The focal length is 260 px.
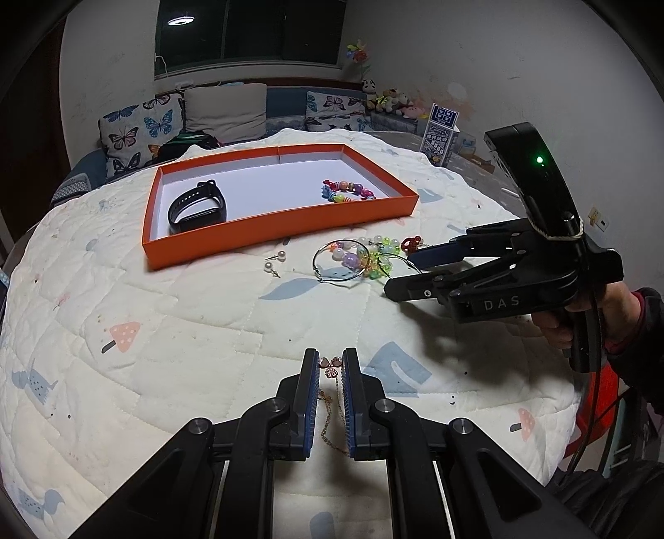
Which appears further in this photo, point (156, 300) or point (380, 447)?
point (156, 300)

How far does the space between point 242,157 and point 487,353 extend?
384 millimetres

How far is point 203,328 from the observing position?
0.158 metres

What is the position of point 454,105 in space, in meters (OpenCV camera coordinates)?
(0.995, -1.497, 1.505)

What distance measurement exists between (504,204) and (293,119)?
1912 millimetres

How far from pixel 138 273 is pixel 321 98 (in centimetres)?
217.6

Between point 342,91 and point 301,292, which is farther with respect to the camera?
point 342,91

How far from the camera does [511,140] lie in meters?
0.092

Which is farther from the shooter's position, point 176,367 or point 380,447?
point 176,367

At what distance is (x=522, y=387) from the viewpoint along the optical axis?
15.0 centimetres

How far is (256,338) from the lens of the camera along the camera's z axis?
16.0 cm

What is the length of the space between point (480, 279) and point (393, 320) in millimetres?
71

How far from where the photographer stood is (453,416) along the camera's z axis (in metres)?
0.136

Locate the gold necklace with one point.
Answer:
[330,366]

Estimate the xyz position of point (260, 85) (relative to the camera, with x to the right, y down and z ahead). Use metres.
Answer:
(-0.526, -1.486, 1.375)

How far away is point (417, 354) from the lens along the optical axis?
16.6 centimetres

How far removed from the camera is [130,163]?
106.0 centimetres

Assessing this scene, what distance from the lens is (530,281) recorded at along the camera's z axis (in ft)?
0.347
